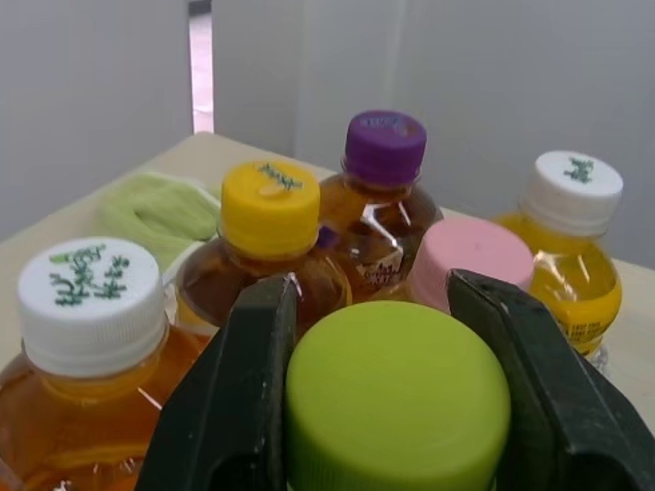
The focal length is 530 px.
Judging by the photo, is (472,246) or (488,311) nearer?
(488,311)

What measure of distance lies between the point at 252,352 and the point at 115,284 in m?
0.06

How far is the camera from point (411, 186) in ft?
0.66

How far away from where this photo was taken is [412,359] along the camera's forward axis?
73 millimetres

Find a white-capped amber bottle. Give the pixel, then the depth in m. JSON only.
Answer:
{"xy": [86, 370], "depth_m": 0.113}

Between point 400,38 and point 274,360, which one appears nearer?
point 274,360

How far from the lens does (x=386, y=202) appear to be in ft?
0.65

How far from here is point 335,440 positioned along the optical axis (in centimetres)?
6.4

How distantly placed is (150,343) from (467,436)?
8.0 centimetres

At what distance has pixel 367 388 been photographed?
0.07 m

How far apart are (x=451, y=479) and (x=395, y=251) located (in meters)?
0.14

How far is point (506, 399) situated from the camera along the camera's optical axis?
0.07m

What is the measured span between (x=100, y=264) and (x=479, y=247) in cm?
9.5

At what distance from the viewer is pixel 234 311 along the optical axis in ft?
0.25

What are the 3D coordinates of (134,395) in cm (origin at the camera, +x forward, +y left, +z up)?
(12.3, 4.6, -3.5)

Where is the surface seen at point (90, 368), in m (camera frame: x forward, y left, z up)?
(0.113, 0.052, -0.027)

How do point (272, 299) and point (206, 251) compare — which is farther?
point (206, 251)

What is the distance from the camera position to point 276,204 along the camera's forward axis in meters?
0.15
